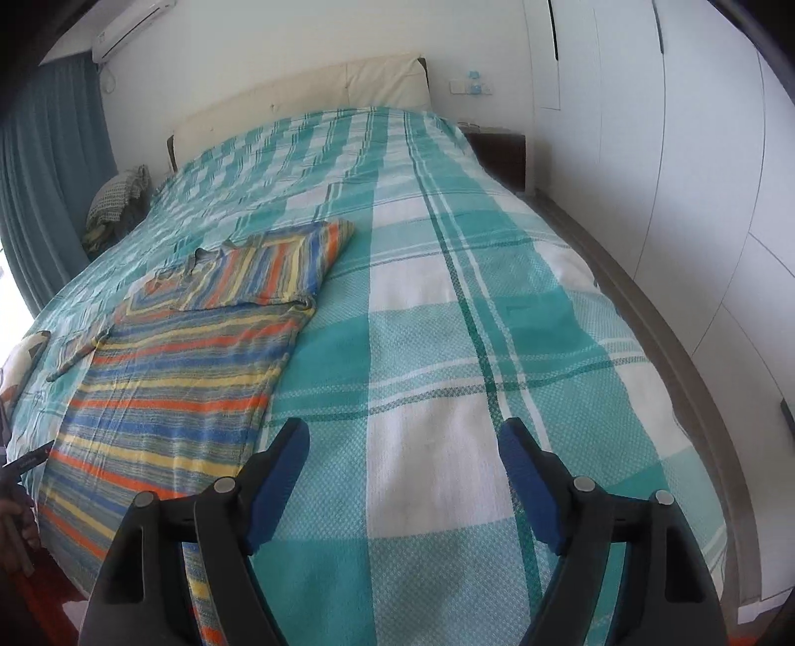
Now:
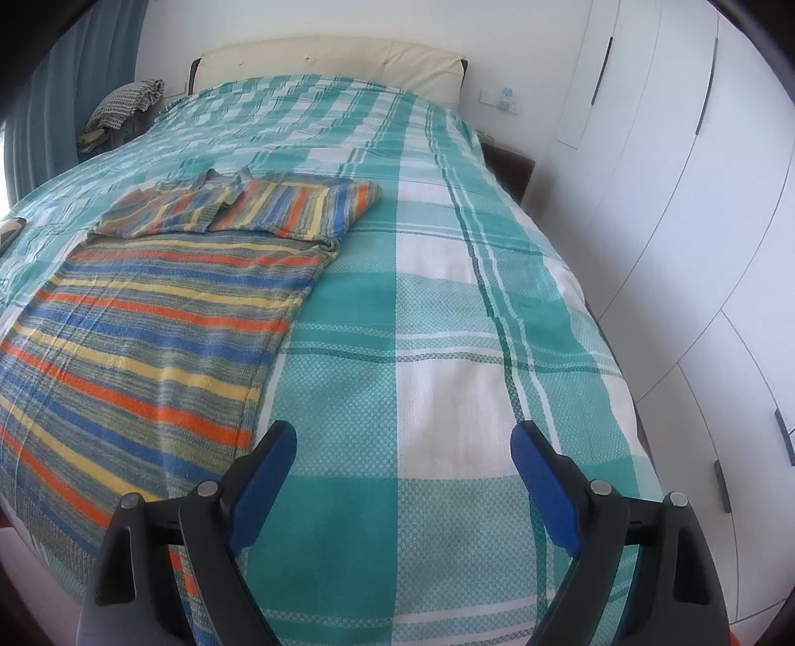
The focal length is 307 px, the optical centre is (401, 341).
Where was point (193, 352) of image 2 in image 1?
[193, 439]
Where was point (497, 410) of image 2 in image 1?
[479, 447]
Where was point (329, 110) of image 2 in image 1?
[308, 149]
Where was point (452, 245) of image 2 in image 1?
[428, 263]
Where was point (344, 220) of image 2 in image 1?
[316, 272]
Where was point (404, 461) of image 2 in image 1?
[373, 521]
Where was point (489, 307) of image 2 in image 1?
[471, 323]
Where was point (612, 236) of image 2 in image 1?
[622, 187]
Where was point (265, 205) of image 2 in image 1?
[247, 274]
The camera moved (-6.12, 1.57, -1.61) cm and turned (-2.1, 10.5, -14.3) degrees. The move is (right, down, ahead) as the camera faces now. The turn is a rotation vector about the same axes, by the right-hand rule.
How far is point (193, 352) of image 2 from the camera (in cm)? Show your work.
In image 1: (193, 439)
Lens distortion: too large to triangulate
Depth by eye ≈ 16.7 cm
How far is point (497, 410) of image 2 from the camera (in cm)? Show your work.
In image 1: (479, 447)
Lens distortion: small
With the camera's turn undone = (479, 447) rotated by (2.1, -10.5, 14.3) degrees = (395, 441)
Parallax in x = 395 - 497 = -102 px
Pixels from centre = 395 - 401 = -6 px
Depth = (focal length * move right - pixels from centre * move ahead) / parallax = (307 * (-6.12) - (-6) * (-1.61)) / (-102) = (-1878.84 - 9.66) / (-102) = -1888.5 / (-102) = 18.5 cm
